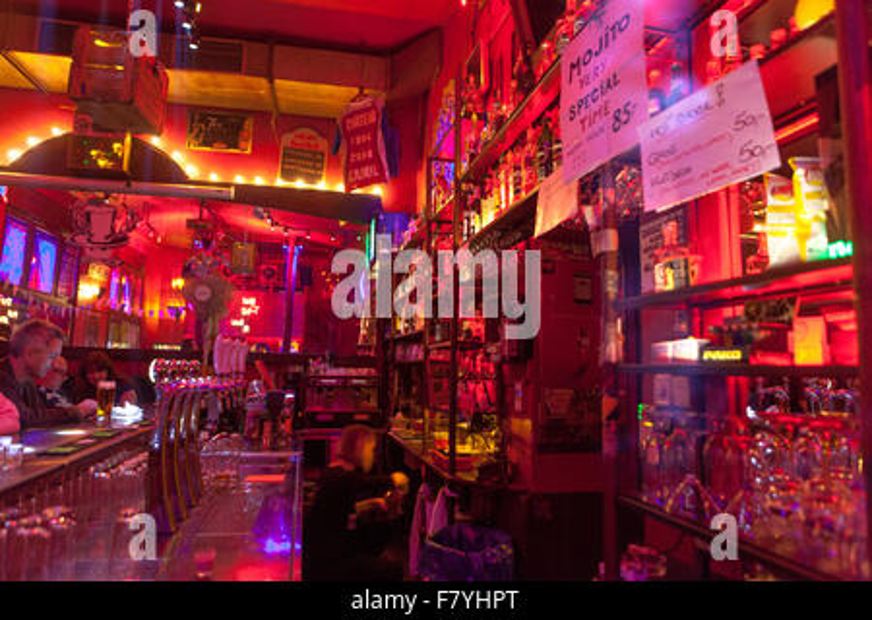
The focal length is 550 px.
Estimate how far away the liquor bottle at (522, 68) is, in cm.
312.9
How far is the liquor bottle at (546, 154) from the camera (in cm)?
291.6
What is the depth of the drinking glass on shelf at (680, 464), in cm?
185.8
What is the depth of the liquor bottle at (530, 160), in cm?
309.2
